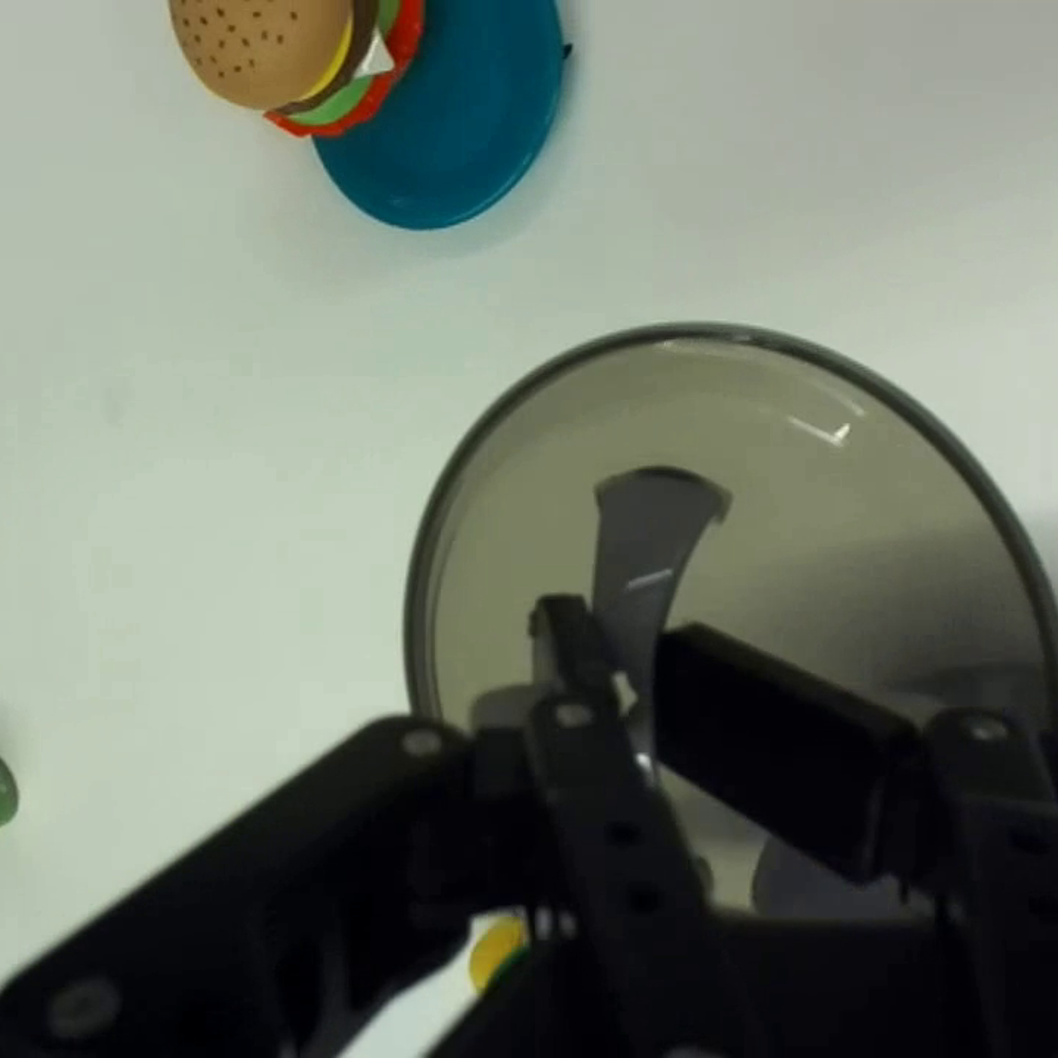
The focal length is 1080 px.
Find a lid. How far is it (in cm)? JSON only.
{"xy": [707, 431], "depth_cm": 17.0}
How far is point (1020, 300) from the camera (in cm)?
30.8
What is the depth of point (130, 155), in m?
0.44
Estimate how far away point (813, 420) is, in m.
0.16
